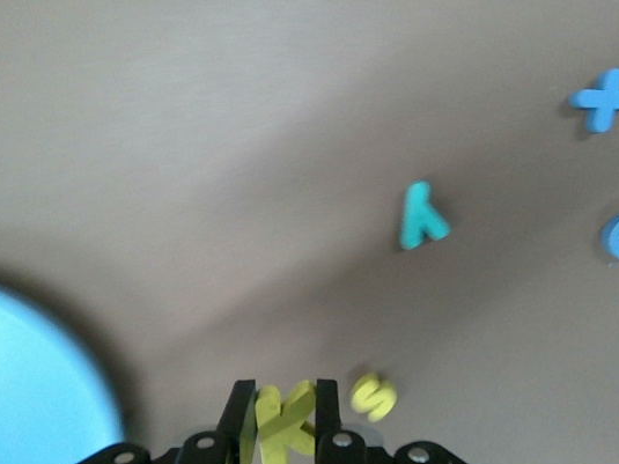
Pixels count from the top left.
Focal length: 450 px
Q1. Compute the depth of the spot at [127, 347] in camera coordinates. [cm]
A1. 25.7 cm

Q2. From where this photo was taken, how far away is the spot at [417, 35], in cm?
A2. 21.7 cm

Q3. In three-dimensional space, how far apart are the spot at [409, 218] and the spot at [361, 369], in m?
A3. 0.095 m

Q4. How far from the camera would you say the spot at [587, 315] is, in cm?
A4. 25.4 cm

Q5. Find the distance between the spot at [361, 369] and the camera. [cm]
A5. 26.2 cm

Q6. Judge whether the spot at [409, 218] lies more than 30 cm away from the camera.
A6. no

